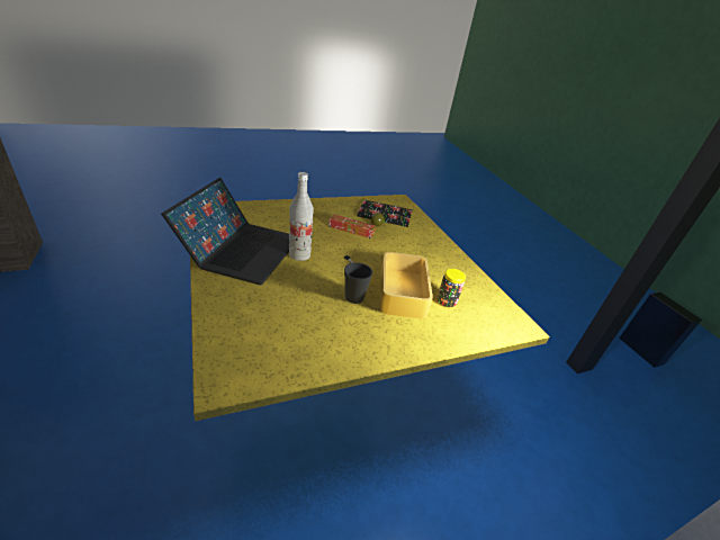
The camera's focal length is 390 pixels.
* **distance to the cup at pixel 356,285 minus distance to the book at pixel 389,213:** -57 centimetres
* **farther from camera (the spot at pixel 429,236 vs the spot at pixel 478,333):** the spot at pixel 429,236
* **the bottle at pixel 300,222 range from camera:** 126 centimetres
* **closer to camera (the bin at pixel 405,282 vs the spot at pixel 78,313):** the bin at pixel 405,282
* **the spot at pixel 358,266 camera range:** 119 centimetres
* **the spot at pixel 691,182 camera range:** 164 centimetres
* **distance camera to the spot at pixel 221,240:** 133 centimetres
